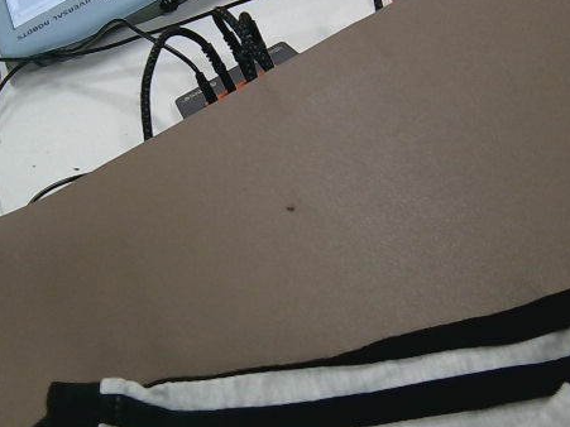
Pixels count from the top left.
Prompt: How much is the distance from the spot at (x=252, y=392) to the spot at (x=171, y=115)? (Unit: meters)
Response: 0.281

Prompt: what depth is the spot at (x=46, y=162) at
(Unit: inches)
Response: 18.0

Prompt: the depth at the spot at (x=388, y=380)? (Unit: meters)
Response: 0.205

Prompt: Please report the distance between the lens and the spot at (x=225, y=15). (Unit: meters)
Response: 0.334

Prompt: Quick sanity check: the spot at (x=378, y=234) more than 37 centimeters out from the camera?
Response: No

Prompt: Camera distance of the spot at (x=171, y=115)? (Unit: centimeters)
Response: 44.2

